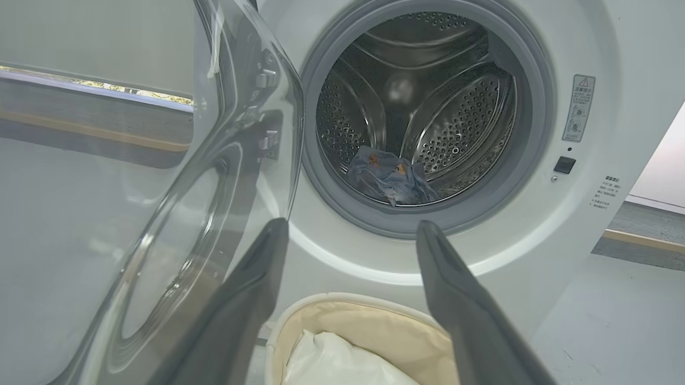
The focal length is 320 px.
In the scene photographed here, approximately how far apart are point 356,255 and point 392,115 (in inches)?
15.74

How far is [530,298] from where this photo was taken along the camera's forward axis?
0.518 metres

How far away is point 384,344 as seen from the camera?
54.7 cm

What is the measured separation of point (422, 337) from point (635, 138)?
0.410 metres

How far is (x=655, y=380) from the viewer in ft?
2.323

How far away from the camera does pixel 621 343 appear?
2.626ft

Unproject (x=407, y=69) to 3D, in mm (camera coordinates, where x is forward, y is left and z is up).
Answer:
(734, -146, 281)

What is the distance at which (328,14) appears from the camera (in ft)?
1.235

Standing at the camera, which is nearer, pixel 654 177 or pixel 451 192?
pixel 451 192

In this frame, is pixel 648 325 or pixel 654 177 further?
pixel 654 177

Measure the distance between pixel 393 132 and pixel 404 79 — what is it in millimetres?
130

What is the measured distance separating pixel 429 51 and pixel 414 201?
35.7 centimetres

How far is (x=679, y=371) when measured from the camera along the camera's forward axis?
2.425ft

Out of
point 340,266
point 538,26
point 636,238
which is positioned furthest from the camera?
point 636,238

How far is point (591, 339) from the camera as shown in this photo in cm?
79.9

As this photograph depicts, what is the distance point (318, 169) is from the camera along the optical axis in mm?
475

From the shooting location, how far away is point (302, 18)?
0.381 m

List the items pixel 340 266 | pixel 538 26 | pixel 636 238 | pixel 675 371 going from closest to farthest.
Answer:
pixel 538 26 → pixel 340 266 → pixel 675 371 → pixel 636 238

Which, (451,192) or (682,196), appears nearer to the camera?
(451,192)

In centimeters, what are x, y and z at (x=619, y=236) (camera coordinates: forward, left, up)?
(118.6, -107.2, -17.3)

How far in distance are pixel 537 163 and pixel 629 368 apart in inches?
27.92

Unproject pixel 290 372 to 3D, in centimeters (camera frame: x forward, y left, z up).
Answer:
(51.3, 8.3, -28.2)

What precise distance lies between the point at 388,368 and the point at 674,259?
142.1 cm
